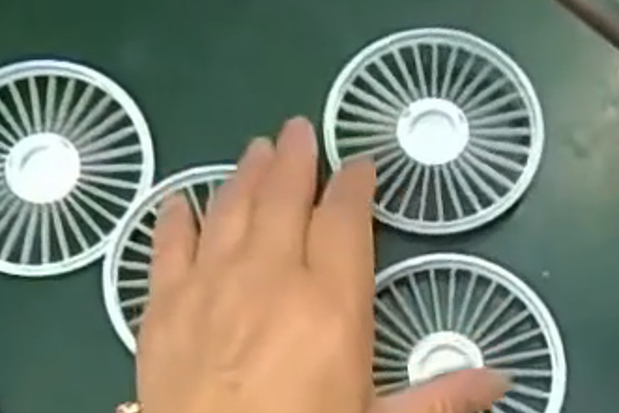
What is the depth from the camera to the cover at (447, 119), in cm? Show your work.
Opposite edges: (322, 130), (544, 130)
Physical size across the line of sight: about 9.2 cm
Apparent size = 544 - 322 = 222 px
Focal length: about 1090 px
Distance from the camera = focal length * physical size / apparent size = 1090 * 9.2 / 222 = 45.2 cm
